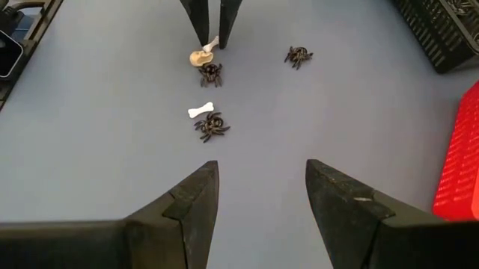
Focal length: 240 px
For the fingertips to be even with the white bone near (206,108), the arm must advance 13.9 cm.
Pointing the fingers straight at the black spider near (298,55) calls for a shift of 5.3 cm right and 4.2 cm up.
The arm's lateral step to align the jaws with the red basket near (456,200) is 14.3 cm right.
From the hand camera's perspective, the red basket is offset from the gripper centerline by 4.9 cm down.
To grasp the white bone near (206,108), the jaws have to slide left.
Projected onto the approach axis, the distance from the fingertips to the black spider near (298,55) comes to 17.9 cm.
